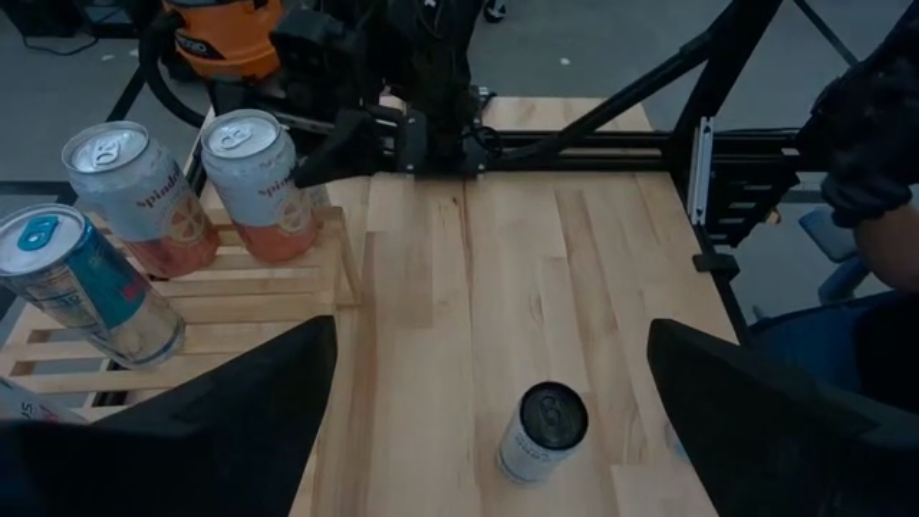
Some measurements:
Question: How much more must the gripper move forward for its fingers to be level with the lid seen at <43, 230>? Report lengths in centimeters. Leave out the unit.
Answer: 15.4

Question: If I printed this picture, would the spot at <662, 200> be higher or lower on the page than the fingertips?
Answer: Higher

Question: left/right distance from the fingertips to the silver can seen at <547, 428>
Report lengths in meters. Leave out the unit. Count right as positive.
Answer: 0.054

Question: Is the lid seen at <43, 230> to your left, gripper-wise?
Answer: Yes

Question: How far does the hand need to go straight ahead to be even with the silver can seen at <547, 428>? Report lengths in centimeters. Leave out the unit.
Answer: 19.5

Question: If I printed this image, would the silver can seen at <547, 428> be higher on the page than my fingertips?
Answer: No

